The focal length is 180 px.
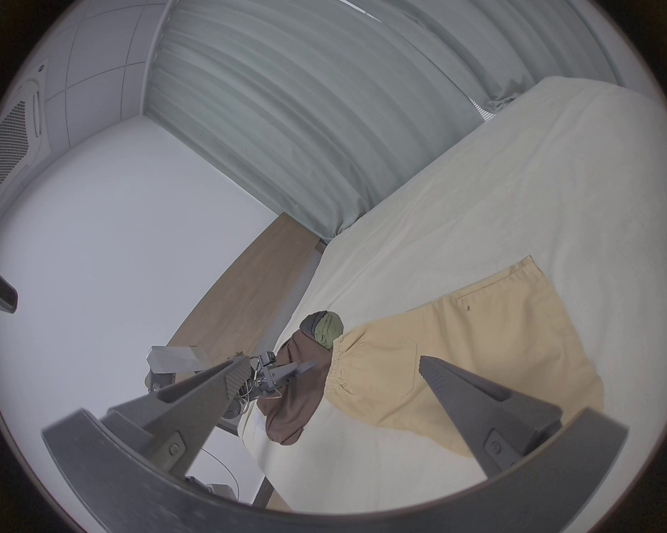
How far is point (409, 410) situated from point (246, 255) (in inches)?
46.94

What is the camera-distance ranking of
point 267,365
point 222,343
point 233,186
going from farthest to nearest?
1. point 233,186
2. point 222,343
3. point 267,365

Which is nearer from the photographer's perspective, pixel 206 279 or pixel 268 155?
pixel 206 279

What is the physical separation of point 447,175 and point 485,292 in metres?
0.62

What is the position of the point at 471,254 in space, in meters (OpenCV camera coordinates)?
(0.300, -0.026, 0.341)

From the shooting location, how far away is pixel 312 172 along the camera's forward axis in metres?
1.22

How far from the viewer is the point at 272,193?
4.592 ft

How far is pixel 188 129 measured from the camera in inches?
43.12

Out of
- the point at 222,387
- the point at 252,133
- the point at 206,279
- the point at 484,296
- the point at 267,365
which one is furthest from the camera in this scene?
the point at 252,133

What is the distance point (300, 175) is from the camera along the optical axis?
1255 mm

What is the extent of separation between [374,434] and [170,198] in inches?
65.15

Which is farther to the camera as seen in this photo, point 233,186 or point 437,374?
point 233,186

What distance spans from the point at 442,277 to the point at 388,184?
3.101ft

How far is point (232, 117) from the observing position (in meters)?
1.01

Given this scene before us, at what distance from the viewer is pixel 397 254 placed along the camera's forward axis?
23.42 inches

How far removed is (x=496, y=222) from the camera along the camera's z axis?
323 millimetres

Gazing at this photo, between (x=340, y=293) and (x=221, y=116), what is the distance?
1.55 metres

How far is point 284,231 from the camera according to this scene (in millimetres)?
1410

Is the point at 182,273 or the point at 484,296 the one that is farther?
the point at 182,273

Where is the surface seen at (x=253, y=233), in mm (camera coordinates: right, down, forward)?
(-600, -248, 1297)

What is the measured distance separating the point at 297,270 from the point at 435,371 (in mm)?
1270

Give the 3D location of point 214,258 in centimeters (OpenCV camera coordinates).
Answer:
(-75.4, -5.2, 104.3)

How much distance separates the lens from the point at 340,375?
15.00 inches
